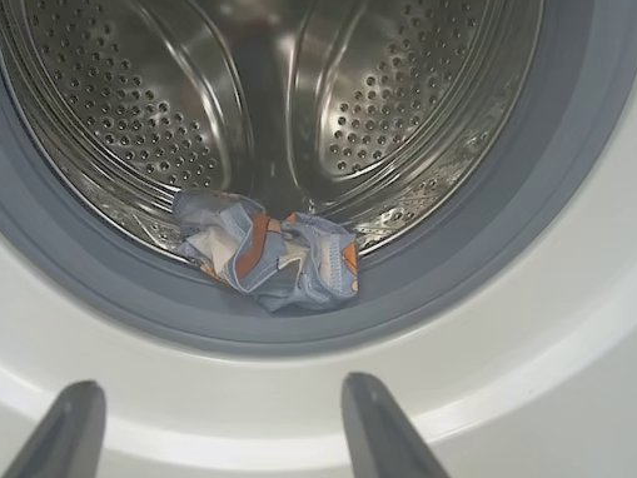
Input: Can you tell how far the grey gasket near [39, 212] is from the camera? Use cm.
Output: ~28.8 cm
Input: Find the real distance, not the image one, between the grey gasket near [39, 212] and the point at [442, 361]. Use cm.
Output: ~24.0 cm
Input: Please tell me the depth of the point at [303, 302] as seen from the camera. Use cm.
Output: ~35.3 cm
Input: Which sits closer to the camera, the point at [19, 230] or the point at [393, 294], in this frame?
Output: the point at [19, 230]
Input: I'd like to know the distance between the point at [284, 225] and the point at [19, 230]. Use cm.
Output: ~14.1 cm
